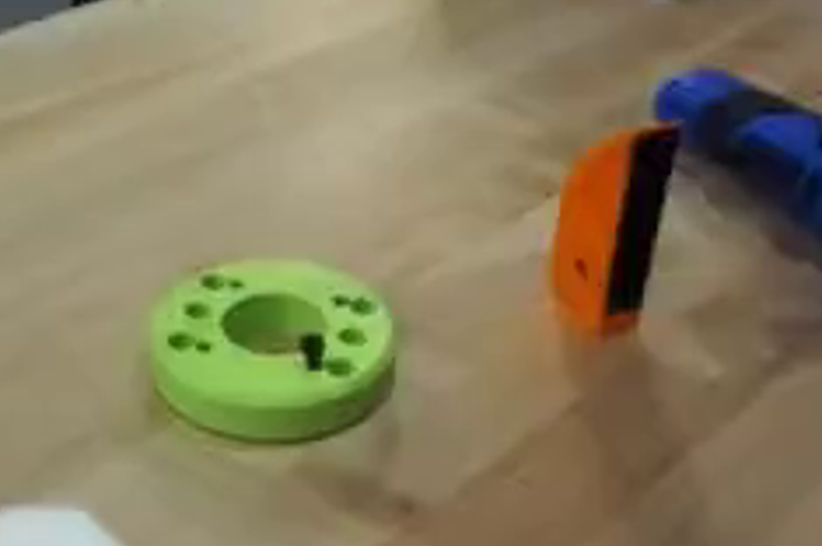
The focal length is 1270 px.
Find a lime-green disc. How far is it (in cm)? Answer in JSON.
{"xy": [271, 327], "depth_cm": 48.1}
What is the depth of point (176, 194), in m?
0.573
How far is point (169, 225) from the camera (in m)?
0.551
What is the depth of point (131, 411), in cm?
45.2
